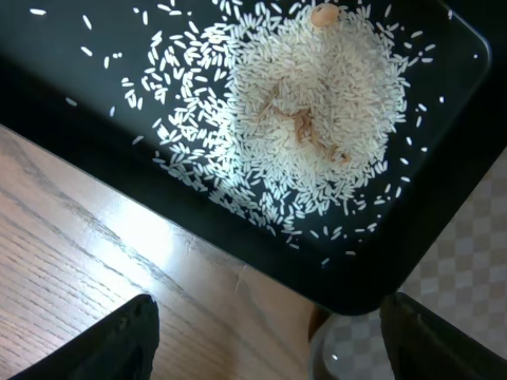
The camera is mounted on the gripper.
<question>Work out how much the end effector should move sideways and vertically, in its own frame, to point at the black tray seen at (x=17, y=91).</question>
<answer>Go 13.0 cm left and 4.1 cm up.</answer>
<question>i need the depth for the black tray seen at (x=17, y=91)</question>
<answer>Depth: 17.7 cm.</answer>
